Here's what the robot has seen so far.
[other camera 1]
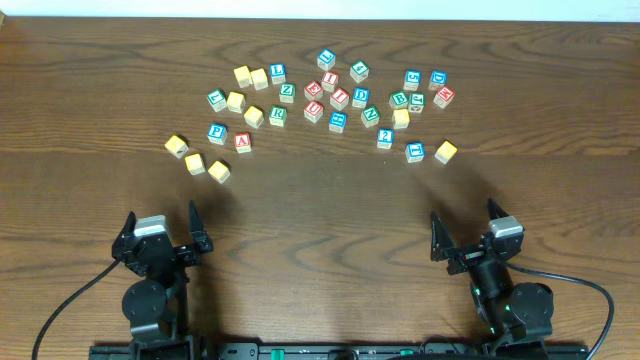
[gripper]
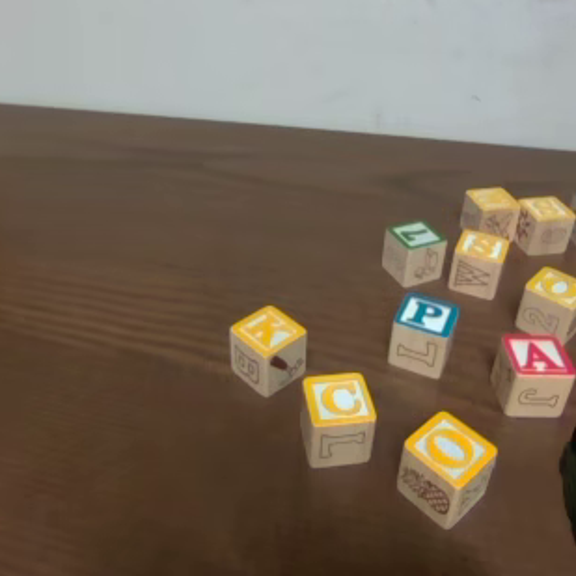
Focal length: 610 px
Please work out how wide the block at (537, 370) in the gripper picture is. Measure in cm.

3.9

